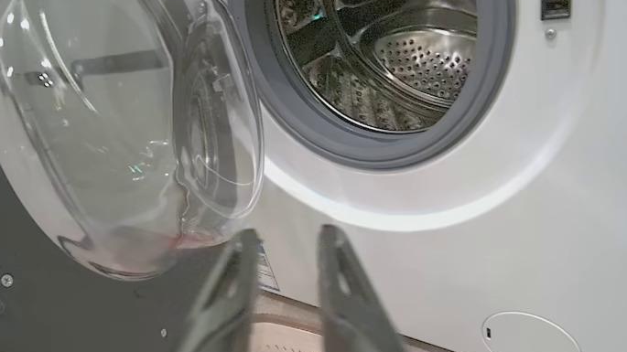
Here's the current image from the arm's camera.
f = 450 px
Depth estimate for the point at x=505, y=58, please.
41.2 centimeters
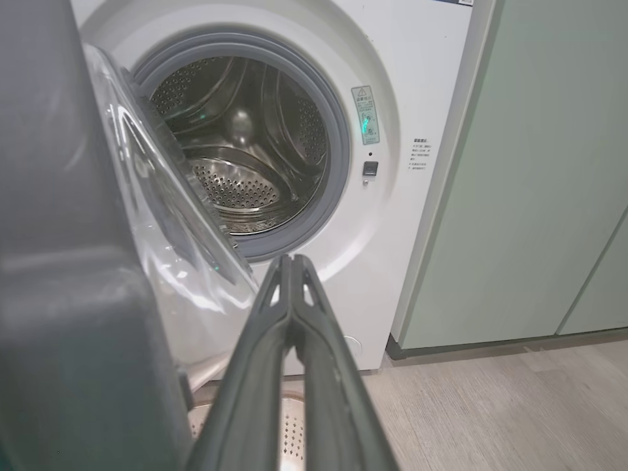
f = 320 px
Depth estimate for the point at x=577, y=371, please.
81.3 centimeters
